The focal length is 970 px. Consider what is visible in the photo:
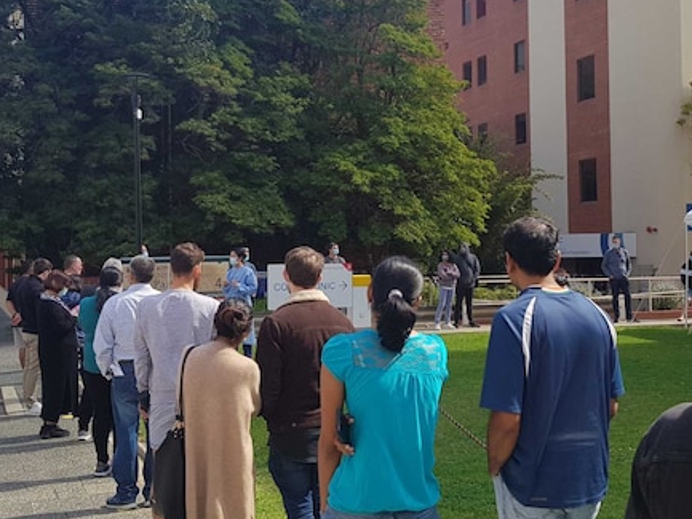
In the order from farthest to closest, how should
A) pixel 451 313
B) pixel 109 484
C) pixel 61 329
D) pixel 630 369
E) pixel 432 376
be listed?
pixel 451 313
pixel 630 369
pixel 61 329
pixel 109 484
pixel 432 376

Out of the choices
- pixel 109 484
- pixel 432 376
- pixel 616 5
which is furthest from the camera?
pixel 616 5

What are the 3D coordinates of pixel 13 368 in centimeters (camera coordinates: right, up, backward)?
(-603, -198, -1835)

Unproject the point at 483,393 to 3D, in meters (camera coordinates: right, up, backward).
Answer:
(0.50, -0.49, -3.53)

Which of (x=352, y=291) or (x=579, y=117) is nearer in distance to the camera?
(x=352, y=291)

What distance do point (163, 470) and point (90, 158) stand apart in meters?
22.0

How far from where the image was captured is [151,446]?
6.26 metres

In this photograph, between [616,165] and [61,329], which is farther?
[616,165]

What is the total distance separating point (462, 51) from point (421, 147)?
17.3 m

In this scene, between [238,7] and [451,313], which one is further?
[238,7]

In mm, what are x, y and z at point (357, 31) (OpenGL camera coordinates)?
(371, 7110, -30205)

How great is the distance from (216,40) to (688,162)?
1608cm

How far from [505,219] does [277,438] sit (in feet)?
98.8

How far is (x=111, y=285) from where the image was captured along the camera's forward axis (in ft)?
29.0

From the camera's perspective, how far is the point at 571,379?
137 inches

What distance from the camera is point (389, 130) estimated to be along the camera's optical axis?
28.4 m

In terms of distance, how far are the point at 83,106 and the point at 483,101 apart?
2054 centimetres

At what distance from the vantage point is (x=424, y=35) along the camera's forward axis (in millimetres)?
30522

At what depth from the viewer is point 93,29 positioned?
2788cm

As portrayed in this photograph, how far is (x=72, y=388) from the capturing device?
10789 mm

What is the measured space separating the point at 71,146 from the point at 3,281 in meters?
14.6

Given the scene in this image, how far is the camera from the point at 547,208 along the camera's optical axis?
3861 centimetres

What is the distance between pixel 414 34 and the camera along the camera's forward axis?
30113mm
